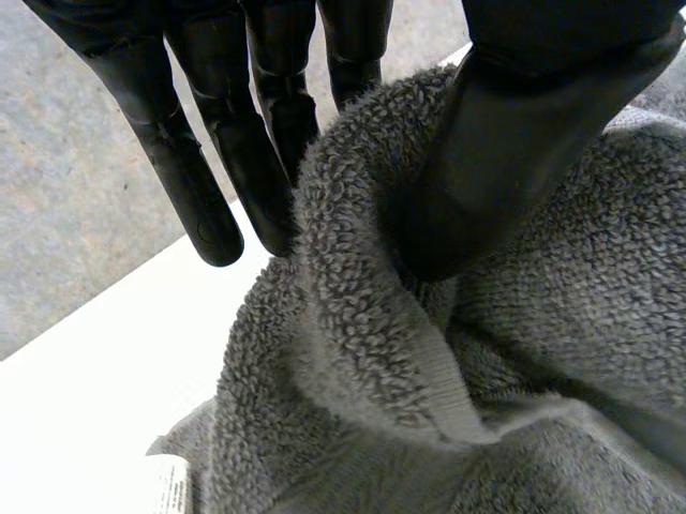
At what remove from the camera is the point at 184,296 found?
472mm

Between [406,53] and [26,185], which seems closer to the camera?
[26,185]

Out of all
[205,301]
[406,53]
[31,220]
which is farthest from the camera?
[406,53]

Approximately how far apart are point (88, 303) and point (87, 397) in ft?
0.71

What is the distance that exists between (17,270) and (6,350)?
11.3cm

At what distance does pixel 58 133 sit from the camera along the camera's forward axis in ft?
1.68

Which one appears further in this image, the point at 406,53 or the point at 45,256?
the point at 406,53

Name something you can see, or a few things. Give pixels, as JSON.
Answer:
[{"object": "small white sewn tag", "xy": [165, 484]}]

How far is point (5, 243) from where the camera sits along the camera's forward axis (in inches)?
20.48

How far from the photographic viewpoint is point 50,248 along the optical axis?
0.54 metres

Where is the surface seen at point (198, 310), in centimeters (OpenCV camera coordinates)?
(-15.0, 5.1, 43.5)

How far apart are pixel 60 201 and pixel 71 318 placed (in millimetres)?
155

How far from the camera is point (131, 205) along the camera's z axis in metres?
0.57

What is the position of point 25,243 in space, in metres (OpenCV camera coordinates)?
(-0.405, -0.022, 0.530)

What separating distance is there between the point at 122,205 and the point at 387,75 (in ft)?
1.49

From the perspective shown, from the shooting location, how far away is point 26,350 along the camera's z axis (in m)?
0.54

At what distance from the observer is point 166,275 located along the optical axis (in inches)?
21.05

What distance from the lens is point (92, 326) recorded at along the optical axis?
51.1cm
